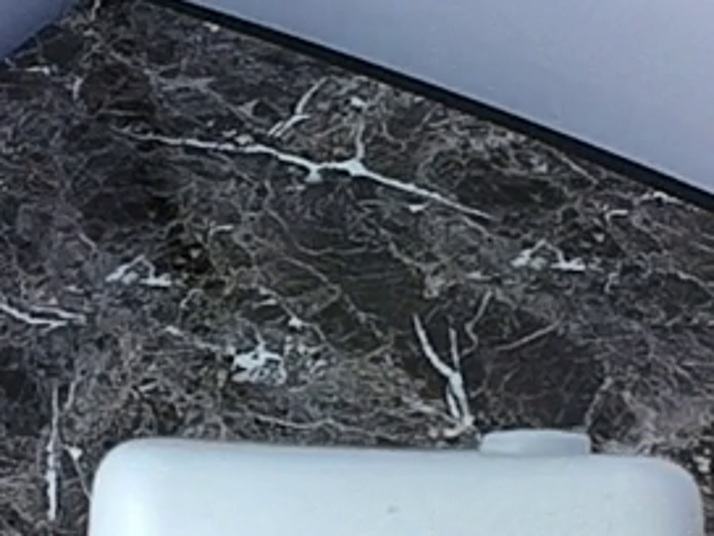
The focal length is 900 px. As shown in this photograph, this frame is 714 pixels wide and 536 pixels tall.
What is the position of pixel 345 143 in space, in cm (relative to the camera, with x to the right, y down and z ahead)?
(-0.8, -8.5, 61.4)

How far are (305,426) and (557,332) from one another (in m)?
0.150

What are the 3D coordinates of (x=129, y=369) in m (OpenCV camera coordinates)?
(-0.131, 0.058, 0.506)

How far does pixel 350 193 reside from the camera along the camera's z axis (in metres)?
0.580

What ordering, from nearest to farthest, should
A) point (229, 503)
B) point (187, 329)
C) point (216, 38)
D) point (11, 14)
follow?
1. point (229, 503)
2. point (187, 329)
3. point (216, 38)
4. point (11, 14)

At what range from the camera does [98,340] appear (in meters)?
0.522

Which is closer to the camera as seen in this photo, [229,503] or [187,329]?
[229,503]

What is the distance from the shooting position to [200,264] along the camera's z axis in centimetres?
55.3

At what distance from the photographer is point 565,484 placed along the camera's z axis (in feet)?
0.238

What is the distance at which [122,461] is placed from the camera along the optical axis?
2.97 inches

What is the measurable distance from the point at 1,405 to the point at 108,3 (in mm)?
418

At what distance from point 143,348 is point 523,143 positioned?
283 mm

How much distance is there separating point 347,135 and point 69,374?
250mm

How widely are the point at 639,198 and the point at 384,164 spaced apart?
0.553 ft

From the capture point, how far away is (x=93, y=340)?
1.715 feet

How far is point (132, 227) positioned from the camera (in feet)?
1.905

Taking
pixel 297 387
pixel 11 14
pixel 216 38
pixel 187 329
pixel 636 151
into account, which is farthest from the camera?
pixel 11 14

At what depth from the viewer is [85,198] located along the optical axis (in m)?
0.604

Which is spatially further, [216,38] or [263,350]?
[216,38]

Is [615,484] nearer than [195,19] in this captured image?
Yes

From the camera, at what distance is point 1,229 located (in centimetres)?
59.3

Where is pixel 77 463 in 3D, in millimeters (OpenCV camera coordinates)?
(-152, 106, 467)

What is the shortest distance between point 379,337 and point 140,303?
0.489 ft
